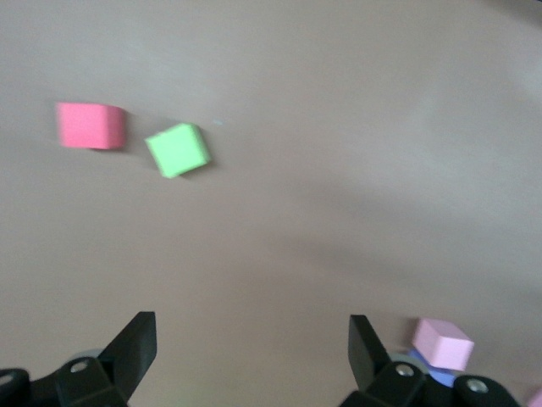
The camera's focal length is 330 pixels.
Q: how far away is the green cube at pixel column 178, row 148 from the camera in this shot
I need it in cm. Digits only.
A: 47.5
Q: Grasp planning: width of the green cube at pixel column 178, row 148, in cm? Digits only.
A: 7.4
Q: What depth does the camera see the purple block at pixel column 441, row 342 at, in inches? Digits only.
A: 22.1
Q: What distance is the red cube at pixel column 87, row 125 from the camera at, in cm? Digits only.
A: 45.7
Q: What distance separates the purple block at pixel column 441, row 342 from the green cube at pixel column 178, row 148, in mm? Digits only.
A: 540
